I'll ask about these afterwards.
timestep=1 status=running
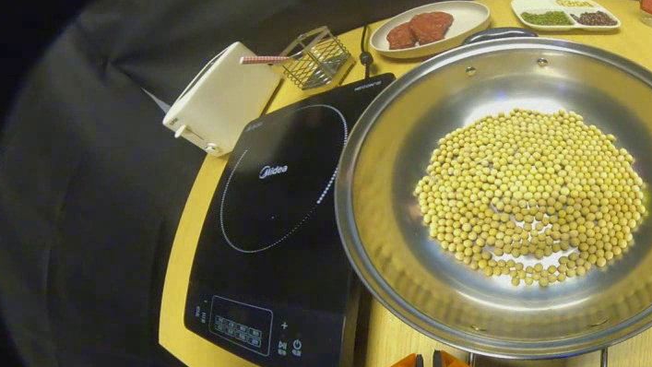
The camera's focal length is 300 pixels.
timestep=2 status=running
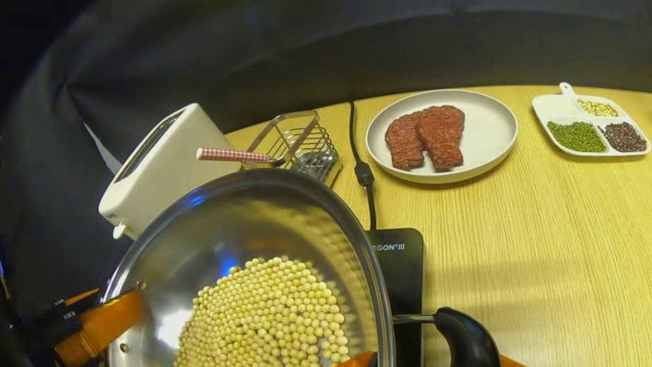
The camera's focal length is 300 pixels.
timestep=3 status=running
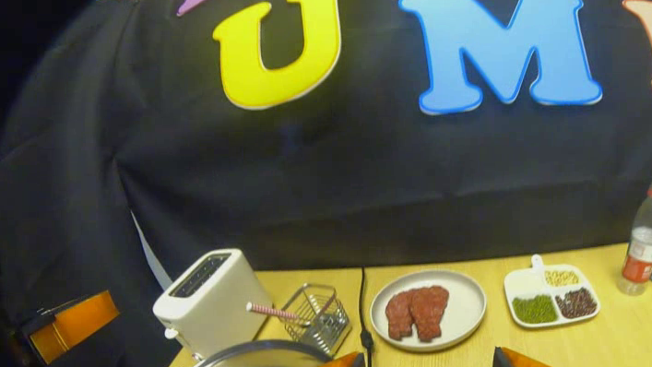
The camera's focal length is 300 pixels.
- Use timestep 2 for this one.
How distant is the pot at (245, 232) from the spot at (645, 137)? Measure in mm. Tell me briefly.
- Looks like 507 mm.
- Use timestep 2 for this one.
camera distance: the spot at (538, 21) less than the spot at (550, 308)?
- nope
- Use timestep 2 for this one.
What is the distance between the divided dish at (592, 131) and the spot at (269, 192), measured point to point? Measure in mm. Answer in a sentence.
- It's about 407 mm.
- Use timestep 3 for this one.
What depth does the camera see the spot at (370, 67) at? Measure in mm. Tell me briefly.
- Roughly 497 mm from the viewpoint.
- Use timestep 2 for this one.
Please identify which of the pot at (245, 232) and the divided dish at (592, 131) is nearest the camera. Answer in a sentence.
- The pot is nearer.
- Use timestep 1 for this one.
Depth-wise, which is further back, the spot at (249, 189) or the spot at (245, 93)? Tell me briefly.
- Farther: the spot at (245, 93)
